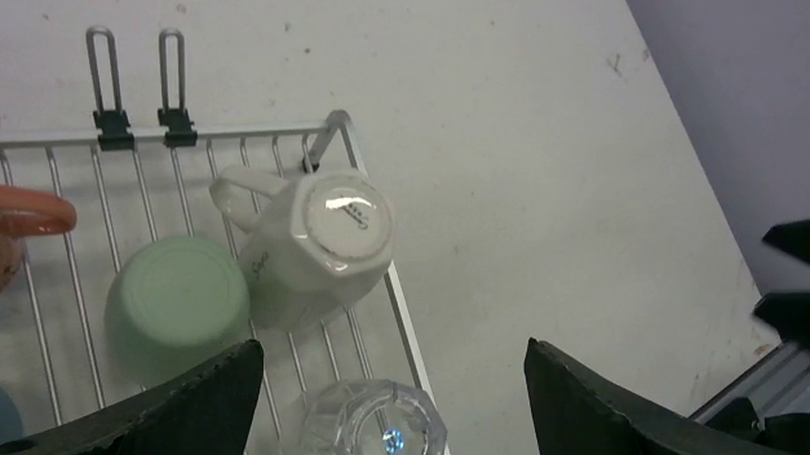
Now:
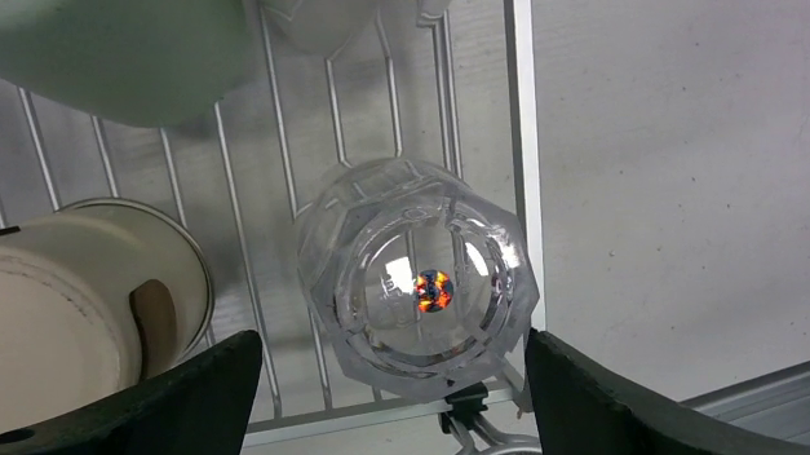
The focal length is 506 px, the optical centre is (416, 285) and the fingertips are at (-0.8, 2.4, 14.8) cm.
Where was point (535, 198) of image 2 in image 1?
[426, 382]
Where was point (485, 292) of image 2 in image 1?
[419, 439]
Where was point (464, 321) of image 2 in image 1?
out of view
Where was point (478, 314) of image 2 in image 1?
[419, 450]
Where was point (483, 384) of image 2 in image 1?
out of view
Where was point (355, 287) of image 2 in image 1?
[357, 445]
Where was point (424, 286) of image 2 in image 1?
[389, 439]
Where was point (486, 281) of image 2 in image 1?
[418, 433]
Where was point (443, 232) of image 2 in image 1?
[392, 409]
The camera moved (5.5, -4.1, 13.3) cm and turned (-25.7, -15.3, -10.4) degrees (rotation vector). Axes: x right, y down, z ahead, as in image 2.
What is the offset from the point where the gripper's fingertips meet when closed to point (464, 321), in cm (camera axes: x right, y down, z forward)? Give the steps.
Match in image 1: out of view, so can't triangulate
Depth by eye ≈ 15.2 cm
Right of the camera = (x - centre x) * depth / focal length = (464 - 416) * 15.2 / 506 = 1.4 cm
Down from the camera = (y - centre y) * depth / focal length = (321 - 285) * 15.2 / 506 = 1.1 cm
Offset = (right, down, depth) - fingertips = (1.4, 1.1, 15.2) - (-0.8, 2.4, 14.8) = (2.2, -1.3, 0.4) cm
Is that point where the fingertips would close? maybe
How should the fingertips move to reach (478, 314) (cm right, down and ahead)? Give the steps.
Match in image 1: (419, 450)
Lens distortion: small
Without the rotation = (419, 450) rotated by (25.7, 15.3, 10.4) degrees = (547, 229)
Disparity in y = 229 - 314 = -85 px
Pixels from centre = 229 - 285 = -56 px
Depth = (focal length * move down - pixels from centre * move ahead) / disparity = (506 * (-4.1) - (-56) * 13.3) / (-85) = (-2074.6 - (-744.8)) / (-85) = -1329.8 / (-85) = 15.6 cm
Right of the camera = (x - centre x) * depth / focal length = (478 - 416) * 15.6 / 506 = 1.9 cm
Down from the camera = (y - centre y) * depth / focal length = (314 - 285) * 15.6 / 506 = 0.9 cm
Offset = (right, down, depth) - fingertips = (1.9, 0.9, 15.6) - (-0.8, 2.4, 14.8) = (2.7, -1.5, 0.8) cm
Is that point where the fingertips would close? no
